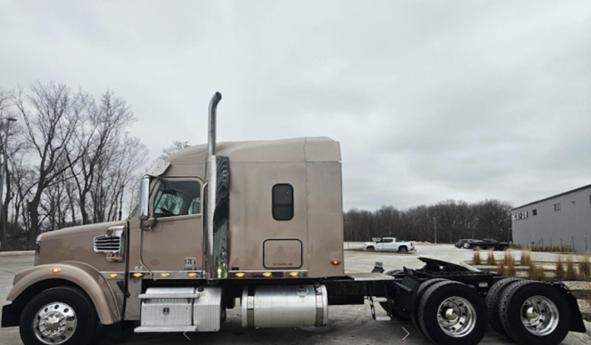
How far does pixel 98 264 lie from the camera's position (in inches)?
237

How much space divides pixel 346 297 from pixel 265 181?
2333 millimetres

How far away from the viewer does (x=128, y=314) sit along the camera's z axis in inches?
234

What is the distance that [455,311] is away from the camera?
5992mm

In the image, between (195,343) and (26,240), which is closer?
(195,343)

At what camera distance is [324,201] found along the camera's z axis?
6062mm

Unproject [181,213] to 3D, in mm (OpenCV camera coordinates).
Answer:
(-1693, 608, 6078)

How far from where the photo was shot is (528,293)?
6051 mm

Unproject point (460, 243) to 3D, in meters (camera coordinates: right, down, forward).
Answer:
(23.08, 9.91, 57.53)

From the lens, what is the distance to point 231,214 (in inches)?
236

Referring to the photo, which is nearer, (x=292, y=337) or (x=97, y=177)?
(x=292, y=337)

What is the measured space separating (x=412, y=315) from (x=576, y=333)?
122 inches

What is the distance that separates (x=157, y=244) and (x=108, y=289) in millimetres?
930

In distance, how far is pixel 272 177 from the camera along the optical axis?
20.0 ft

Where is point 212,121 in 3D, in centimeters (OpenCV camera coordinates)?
(-123, -76, 607)

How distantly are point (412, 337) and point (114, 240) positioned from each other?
15.9 ft

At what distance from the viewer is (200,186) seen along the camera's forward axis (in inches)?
240

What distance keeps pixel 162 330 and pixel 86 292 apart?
1.23m

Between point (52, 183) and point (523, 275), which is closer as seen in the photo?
point (523, 275)

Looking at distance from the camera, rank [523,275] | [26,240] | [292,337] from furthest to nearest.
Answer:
[26,240] → [523,275] → [292,337]

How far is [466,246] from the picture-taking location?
52.5 meters

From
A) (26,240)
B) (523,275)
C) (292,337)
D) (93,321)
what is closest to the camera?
(93,321)

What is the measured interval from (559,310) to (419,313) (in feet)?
6.92
